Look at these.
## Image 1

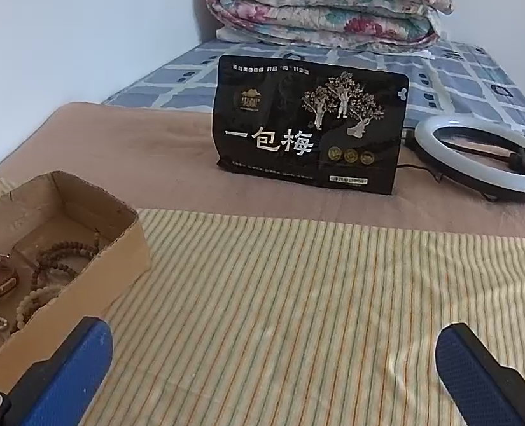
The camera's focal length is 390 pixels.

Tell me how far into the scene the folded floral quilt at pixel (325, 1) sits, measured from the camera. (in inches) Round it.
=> I'd estimate 41 in.
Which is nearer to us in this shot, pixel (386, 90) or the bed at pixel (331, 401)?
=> The nearer one is the bed at pixel (331, 401).
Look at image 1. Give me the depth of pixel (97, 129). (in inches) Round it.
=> About 25 in from the camera.
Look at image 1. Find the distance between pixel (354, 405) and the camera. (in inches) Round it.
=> Roughly 10 in.
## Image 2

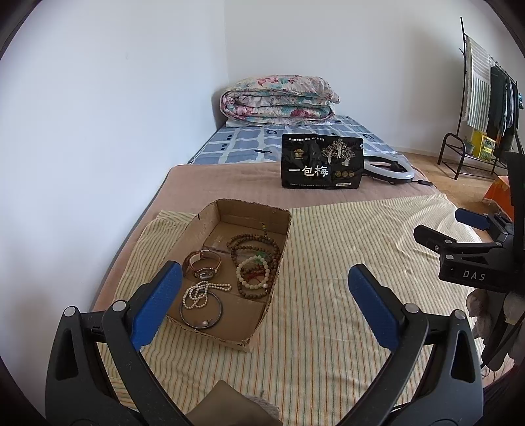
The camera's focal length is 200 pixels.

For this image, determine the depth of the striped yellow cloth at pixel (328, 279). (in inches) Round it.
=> 13 in.
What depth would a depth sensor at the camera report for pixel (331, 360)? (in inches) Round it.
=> Approximately 8 in.
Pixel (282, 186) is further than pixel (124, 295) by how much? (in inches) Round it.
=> Pixel (282, 186) is 11 in farther back.
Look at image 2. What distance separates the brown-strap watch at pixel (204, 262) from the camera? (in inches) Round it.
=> Estimated at 14 in.
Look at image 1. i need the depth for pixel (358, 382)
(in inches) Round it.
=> About 11 in.
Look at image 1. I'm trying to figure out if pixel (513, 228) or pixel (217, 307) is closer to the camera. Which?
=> The nearer one is pixel (217, 307).
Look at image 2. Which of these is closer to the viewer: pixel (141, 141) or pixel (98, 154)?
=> Pixel (98, 154) is closest.
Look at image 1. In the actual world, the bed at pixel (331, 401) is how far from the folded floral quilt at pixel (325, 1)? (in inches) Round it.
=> approx 43 in
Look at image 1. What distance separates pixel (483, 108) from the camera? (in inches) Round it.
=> It's 30 in away.
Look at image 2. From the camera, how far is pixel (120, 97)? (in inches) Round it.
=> About 14 in from the camera.
